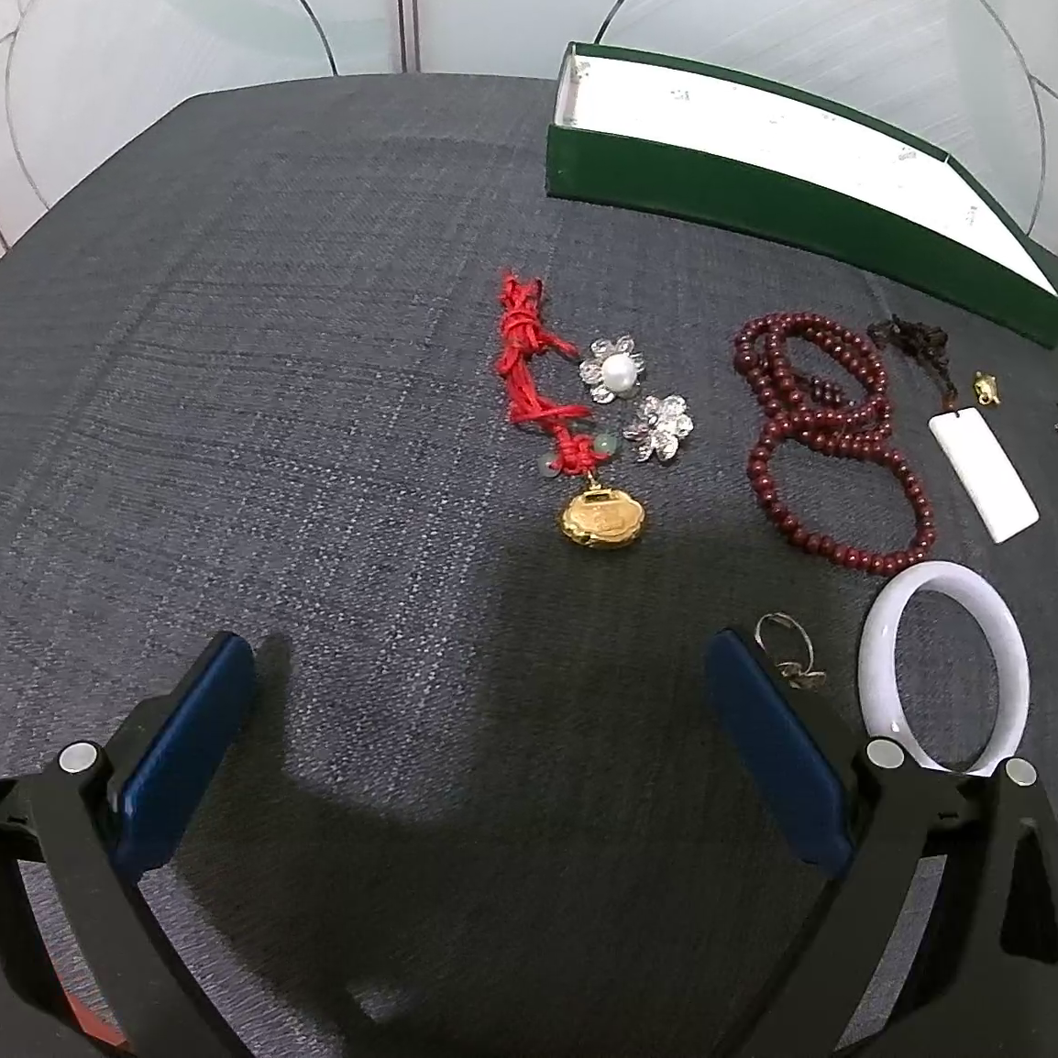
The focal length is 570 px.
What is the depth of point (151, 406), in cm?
16.5
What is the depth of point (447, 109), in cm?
30.2
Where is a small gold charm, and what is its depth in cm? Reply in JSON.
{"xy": [604, 517], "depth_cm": 13.7}
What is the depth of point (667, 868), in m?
0.094
